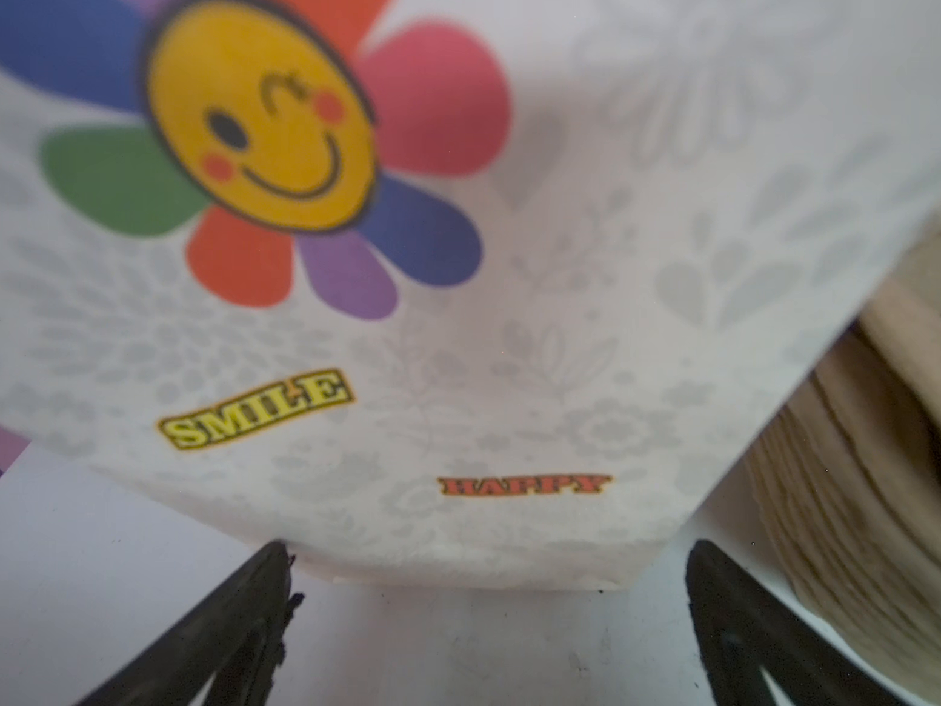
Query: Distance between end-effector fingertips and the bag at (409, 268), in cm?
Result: about 7.6 centimeters
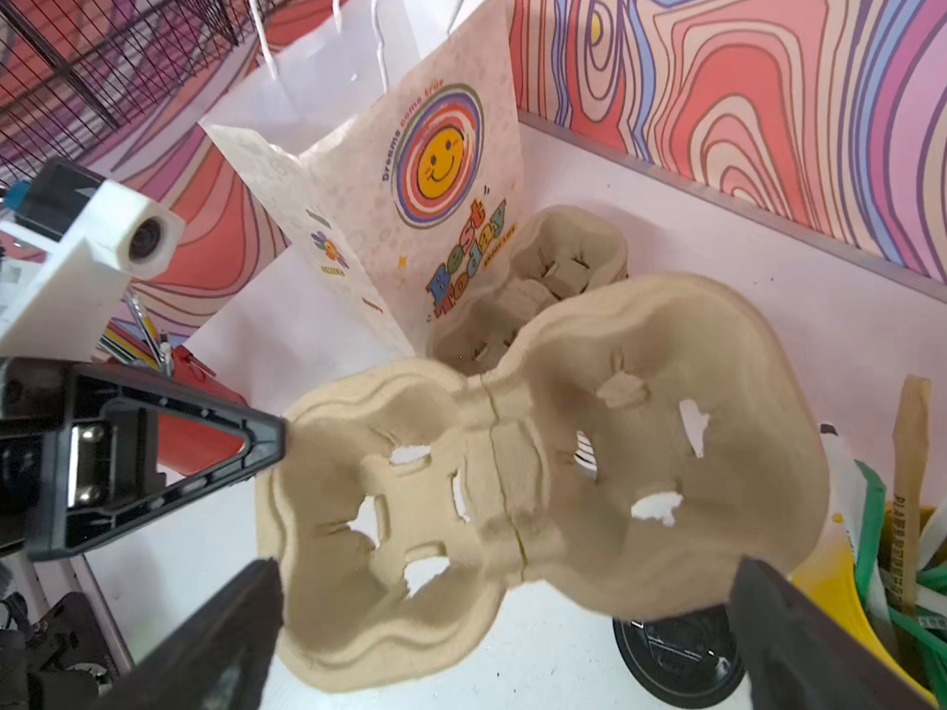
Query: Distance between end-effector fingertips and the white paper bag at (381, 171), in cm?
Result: about 31.5 centimeters
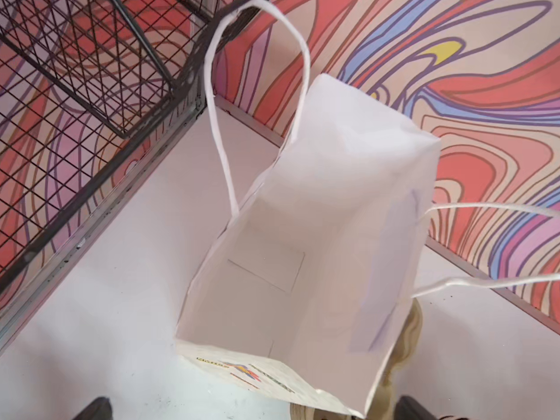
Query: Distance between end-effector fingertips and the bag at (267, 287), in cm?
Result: about 35.6 centimeters
